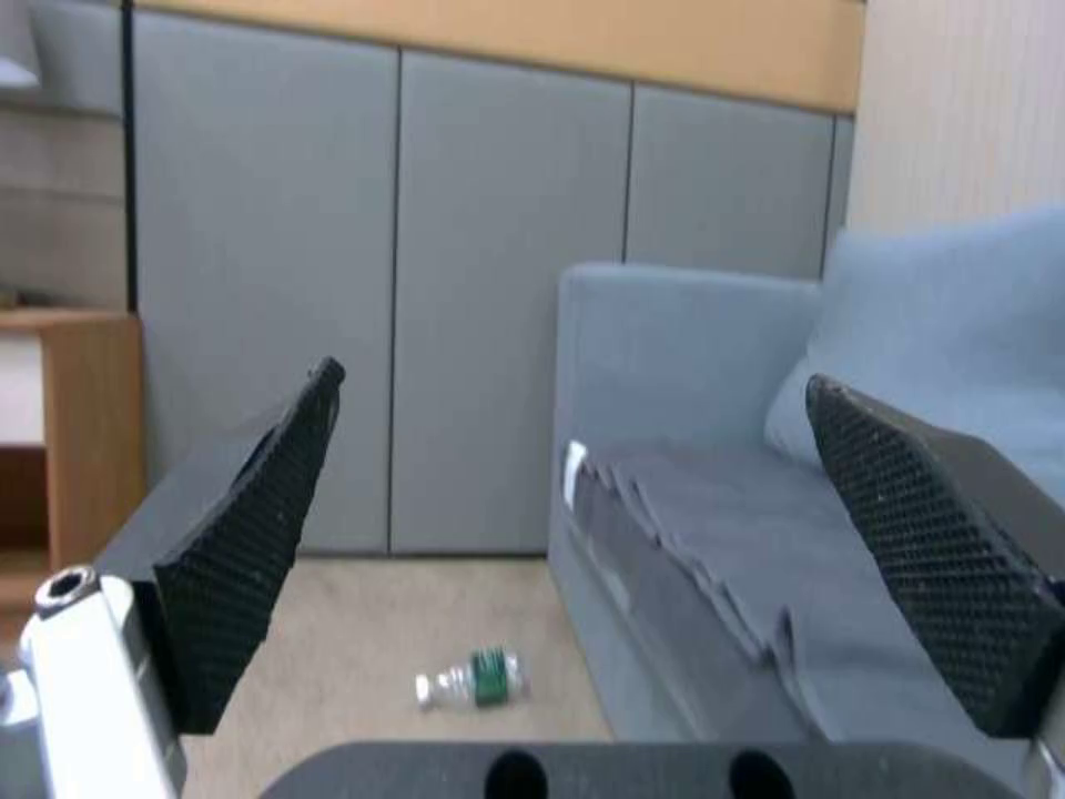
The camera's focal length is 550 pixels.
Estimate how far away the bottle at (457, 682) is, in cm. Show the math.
Real size ≈ 17.7 cm
Edges: (416, 691), (522, 670)
Size in pixels = √((522 − 416)² + (691 − 670)²) = 108 px
Distance = focal length × real size / size in pixels = 550 × 17.7 / 108 = 90.1 cm
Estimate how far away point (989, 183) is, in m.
1.094
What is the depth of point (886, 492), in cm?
9.7
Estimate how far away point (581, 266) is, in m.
1.255
